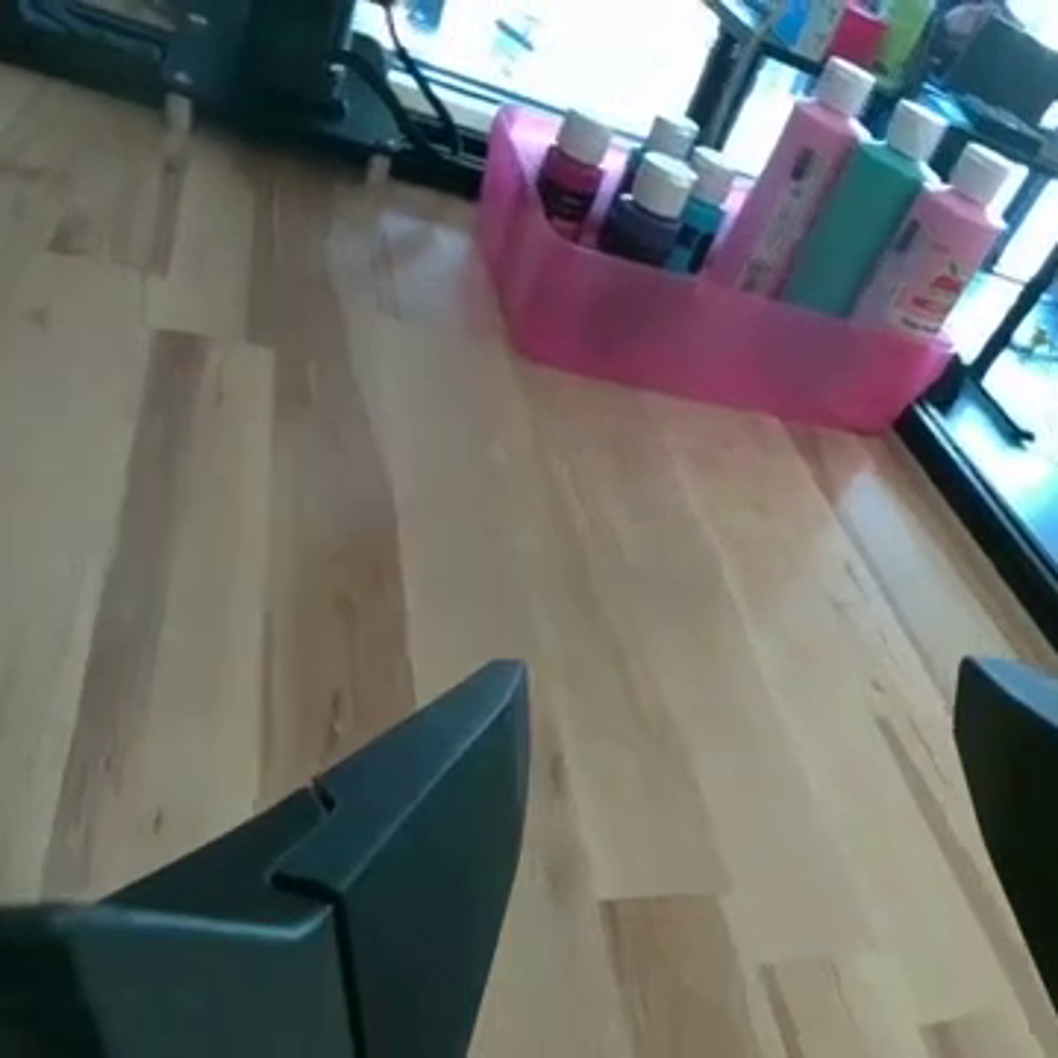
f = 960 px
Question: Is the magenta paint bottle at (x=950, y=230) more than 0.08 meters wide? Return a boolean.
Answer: false

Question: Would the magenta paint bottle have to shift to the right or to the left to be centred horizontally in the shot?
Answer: left

